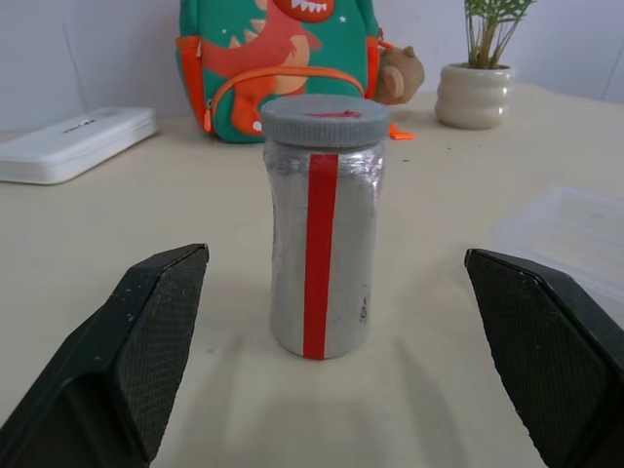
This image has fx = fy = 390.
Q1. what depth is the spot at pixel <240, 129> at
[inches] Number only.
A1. 17.4

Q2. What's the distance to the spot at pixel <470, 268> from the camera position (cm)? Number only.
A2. 10.1

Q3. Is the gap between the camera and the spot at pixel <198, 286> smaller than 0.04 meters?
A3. no

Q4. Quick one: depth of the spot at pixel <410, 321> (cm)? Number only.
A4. 19.4

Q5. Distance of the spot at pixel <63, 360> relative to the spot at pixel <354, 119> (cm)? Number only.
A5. 10.3

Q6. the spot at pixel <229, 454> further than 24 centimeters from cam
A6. no

